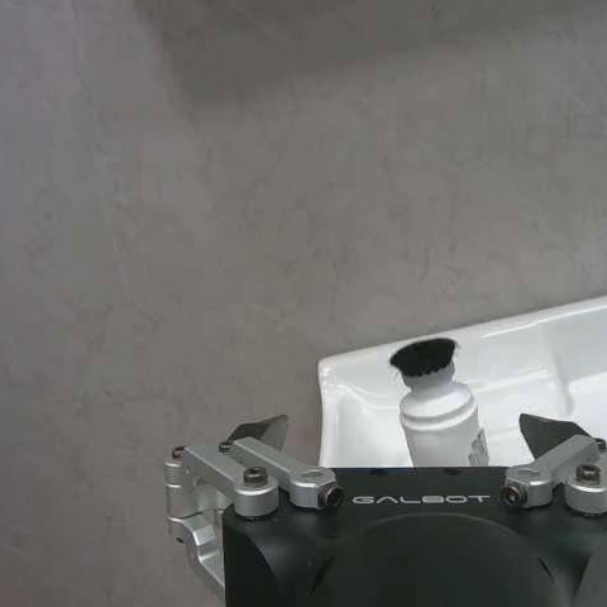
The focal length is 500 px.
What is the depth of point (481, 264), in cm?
46.1
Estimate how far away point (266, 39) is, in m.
0.40
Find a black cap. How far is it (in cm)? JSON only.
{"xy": [424, 357], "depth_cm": 25.3}
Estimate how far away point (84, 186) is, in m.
0.43
